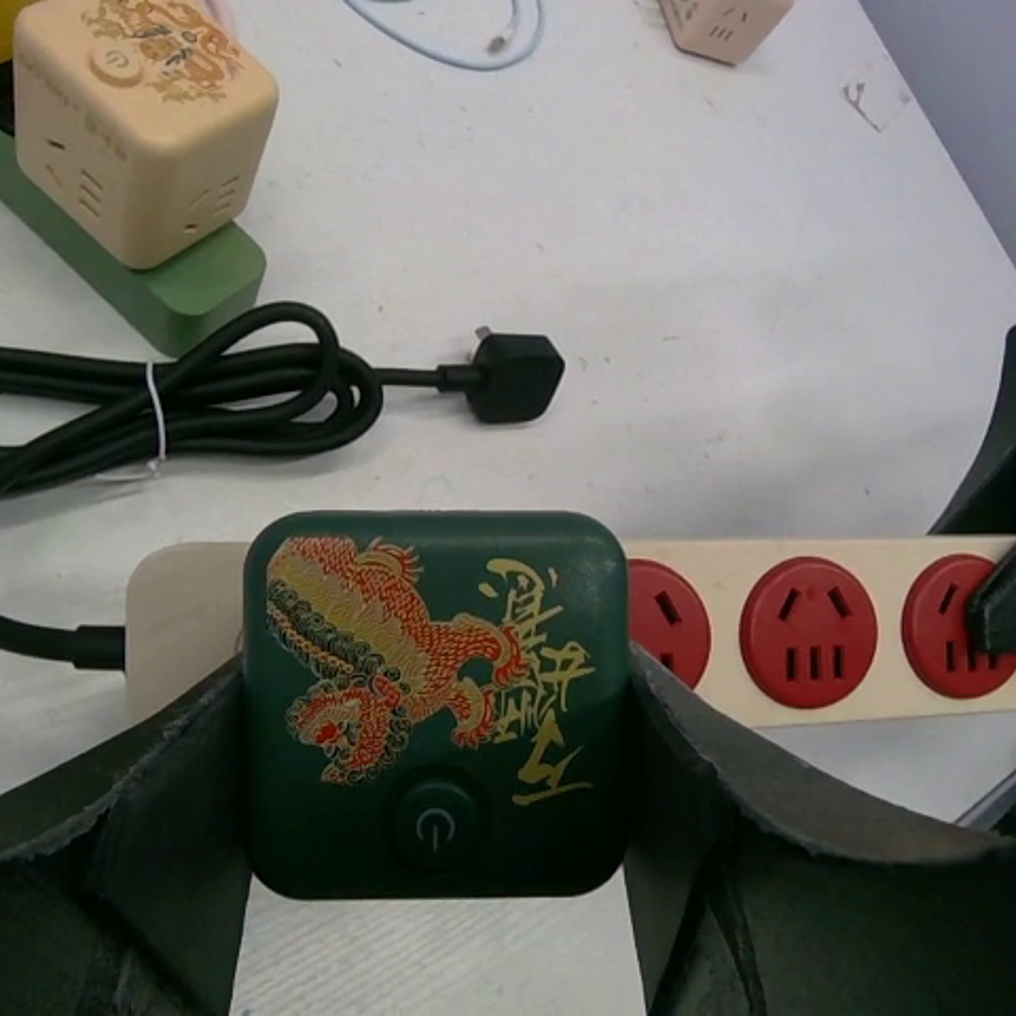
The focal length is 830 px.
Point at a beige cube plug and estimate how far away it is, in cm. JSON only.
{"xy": [144, 111], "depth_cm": 22.7}
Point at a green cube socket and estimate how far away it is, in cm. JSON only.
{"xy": [437, 655], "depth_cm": 11.4}
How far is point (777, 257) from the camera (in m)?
0.498
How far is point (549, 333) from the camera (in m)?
0.389
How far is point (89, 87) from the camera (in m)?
0.223
